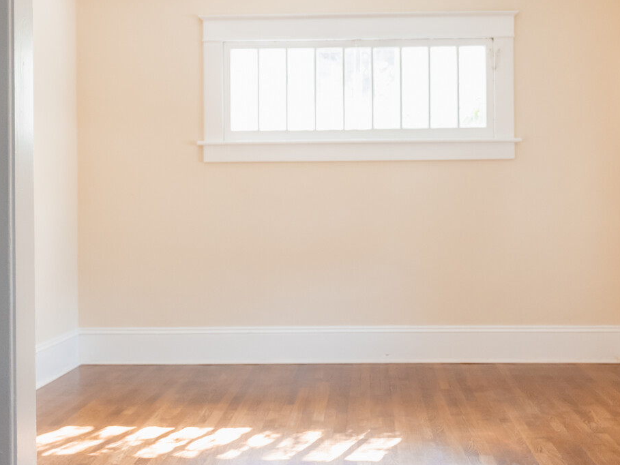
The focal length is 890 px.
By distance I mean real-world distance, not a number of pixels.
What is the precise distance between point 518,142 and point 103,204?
2608 mm

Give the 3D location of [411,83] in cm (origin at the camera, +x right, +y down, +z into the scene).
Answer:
(63, -93, 544)

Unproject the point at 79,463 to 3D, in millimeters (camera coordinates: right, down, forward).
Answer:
(-880, 884, 3459)

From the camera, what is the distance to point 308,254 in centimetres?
552

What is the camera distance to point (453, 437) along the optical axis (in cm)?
379

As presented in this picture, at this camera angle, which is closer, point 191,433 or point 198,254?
point 191,433

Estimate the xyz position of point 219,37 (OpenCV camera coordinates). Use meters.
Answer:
(-0.56, -1.21, 5.46)

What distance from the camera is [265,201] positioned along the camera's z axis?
5.51m

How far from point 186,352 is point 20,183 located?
11.4 ft

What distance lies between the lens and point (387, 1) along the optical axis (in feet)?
17.7

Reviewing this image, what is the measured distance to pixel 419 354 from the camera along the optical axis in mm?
5476

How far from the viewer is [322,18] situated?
5.42 meters

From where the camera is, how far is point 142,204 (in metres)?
5.56

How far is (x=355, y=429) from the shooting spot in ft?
13.0

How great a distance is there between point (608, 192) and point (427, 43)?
145 centimetres

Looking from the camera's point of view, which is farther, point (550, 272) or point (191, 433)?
point (550, 272)

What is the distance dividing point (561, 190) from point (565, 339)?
3.01 ft

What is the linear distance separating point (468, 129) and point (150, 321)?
2.32 metres

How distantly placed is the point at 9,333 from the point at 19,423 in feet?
0.74

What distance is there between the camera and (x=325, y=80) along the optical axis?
5477mm

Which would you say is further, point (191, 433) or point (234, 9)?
point (234, 9)
